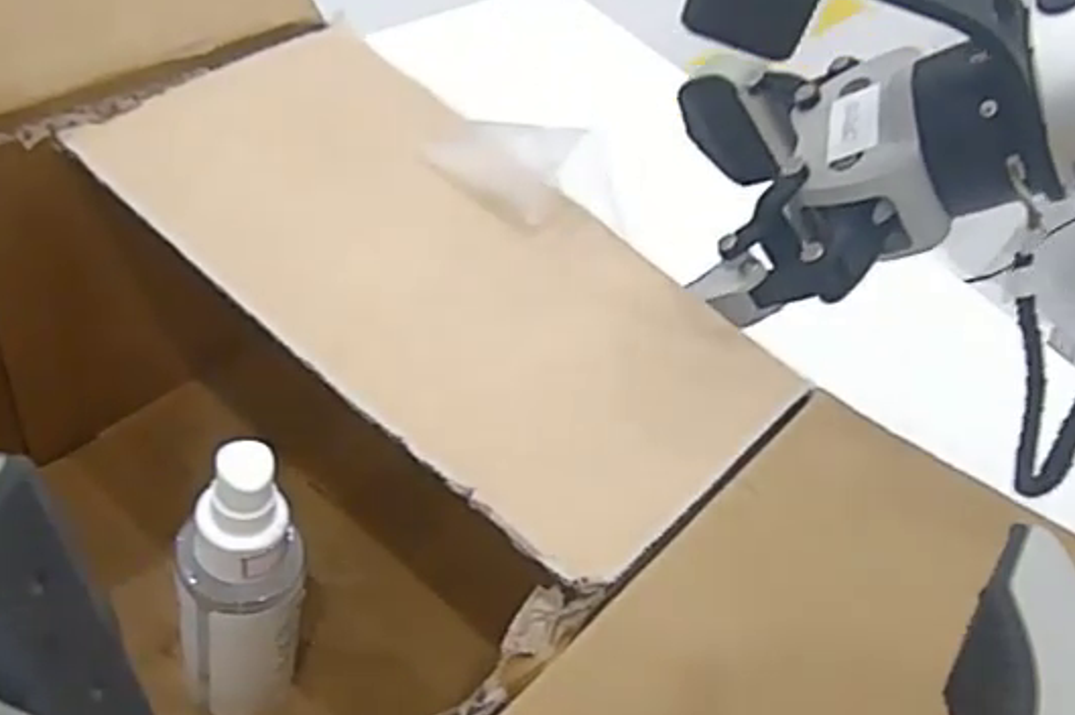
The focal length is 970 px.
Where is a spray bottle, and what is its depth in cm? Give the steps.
Location: (244, 602)
Endpoints: (175, 580), (305, 580)
Size in the image = 305 - 175 = 130 px
Real size ~ 3.8 cm
Depth = focal length * real size / size in the image = 970 * 3.8 / 130 = 28.4 cm
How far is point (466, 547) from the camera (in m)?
0.402
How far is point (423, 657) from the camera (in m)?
0.392
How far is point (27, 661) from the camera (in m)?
0.088
